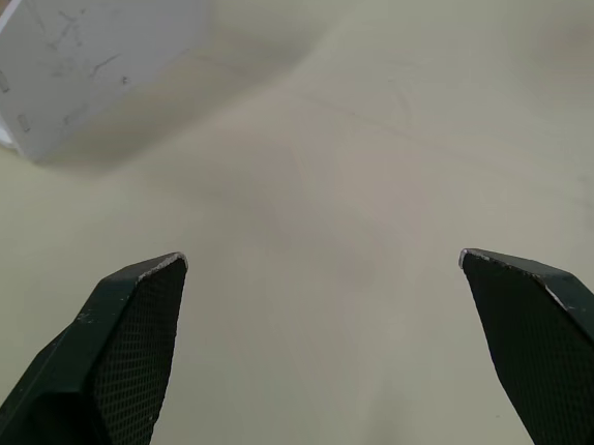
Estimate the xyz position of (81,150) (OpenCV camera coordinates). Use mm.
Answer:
(-135, -45, 251)

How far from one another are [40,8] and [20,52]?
2.5 cm

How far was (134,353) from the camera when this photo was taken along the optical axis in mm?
67

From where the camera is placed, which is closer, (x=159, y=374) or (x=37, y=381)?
(x=37, y=381)

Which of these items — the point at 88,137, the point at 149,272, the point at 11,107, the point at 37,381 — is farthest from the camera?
the point at 88,137

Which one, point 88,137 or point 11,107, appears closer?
point 11,107

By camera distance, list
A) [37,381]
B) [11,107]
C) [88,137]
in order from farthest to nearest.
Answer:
1. [88,137]
2. [11,107]
3. [37,381]

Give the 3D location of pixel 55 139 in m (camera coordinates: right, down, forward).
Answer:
(-0.152, -0.052, 0.253)

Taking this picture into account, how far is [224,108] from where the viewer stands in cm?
29.1

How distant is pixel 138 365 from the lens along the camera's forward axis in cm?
6.9

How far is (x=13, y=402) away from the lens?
0.054 m

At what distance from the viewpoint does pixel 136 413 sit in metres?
0.067

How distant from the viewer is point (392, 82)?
0.334 metres

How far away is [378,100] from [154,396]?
0.287 meters

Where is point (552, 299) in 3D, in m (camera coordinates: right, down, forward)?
(0.043, 0.013, 0.069)

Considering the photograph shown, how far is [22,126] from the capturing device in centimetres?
23.1

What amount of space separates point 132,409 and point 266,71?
297 millimetres

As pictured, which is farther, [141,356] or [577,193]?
[577,193]

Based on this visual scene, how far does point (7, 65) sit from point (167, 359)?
0.207 m

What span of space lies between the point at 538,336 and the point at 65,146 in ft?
0.882

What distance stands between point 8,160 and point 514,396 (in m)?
0.278

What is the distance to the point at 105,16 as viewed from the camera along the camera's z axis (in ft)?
0.813

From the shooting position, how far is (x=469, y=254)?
101 millimetres
